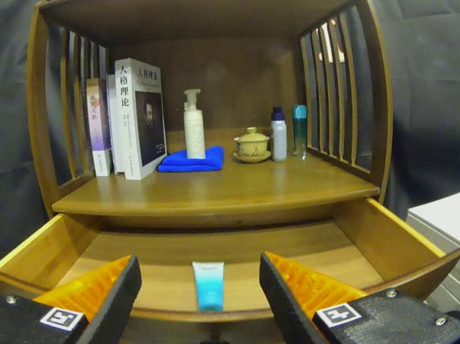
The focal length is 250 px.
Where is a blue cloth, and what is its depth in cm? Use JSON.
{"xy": [177, 163], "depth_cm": 53.3}
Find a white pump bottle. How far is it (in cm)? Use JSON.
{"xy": [194, 115], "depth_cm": 55.1}
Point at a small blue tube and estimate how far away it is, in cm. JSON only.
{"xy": [207, 271], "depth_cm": 32.7}
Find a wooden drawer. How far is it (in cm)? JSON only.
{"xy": [357, 244], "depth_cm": 32.8}
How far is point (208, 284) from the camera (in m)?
0.291
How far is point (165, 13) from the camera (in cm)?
40.9
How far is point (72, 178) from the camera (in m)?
0.443
